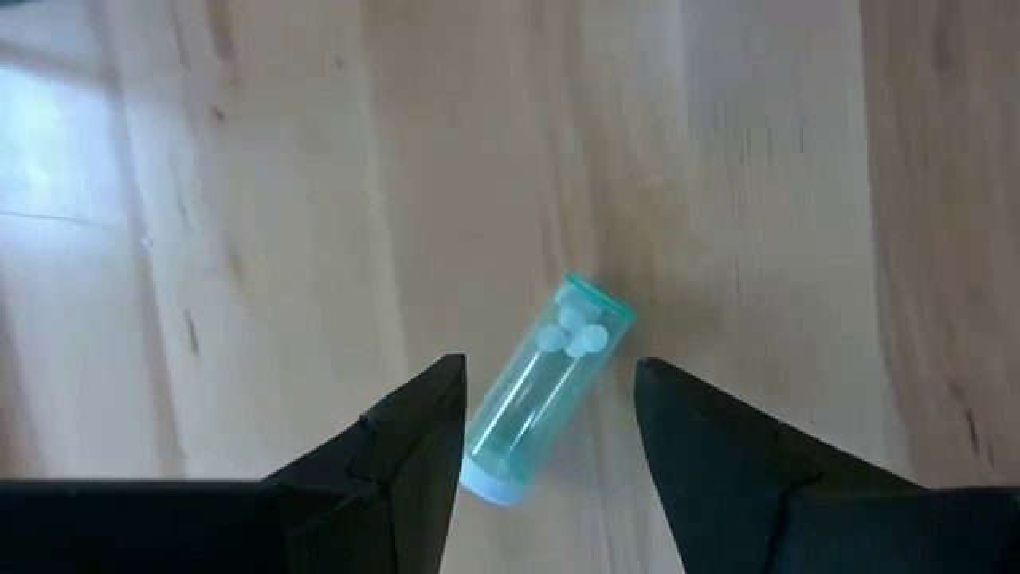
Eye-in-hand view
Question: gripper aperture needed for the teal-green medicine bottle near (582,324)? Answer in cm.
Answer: I'd estimate 2.3 centimetres.

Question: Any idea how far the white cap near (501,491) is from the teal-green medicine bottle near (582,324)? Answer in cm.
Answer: 5.2 centimetres or so.

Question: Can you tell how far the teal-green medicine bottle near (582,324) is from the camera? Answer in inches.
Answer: The camera is 5.5 inches from the teal-green medicine bottle near (582,324).

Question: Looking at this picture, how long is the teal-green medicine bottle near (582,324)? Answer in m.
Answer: Roughly 0.065 metres.

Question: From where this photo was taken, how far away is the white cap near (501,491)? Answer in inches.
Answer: 5.6 inches or so.

